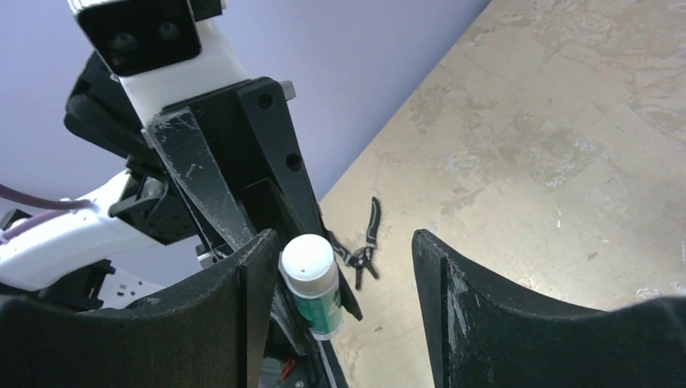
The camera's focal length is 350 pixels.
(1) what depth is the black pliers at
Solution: 623 mm
